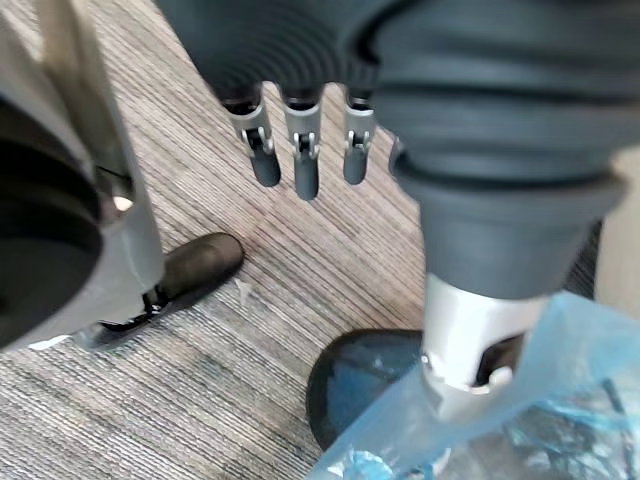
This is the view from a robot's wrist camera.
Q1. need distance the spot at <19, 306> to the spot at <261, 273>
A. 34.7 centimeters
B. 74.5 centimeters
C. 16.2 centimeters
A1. A. 34.7 centimeters

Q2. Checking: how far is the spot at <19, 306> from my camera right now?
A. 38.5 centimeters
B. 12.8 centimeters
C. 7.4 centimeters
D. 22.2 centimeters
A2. C. 7.4 centimeters

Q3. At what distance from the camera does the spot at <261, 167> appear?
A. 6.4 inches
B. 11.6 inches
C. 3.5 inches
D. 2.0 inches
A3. A. 6.4 inches

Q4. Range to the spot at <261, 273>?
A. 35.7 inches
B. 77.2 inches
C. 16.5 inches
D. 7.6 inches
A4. C. 16.5 inches

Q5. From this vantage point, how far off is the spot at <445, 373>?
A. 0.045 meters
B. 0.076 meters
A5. B. 0.076 meters

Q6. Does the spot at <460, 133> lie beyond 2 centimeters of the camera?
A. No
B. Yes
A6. B. Yes

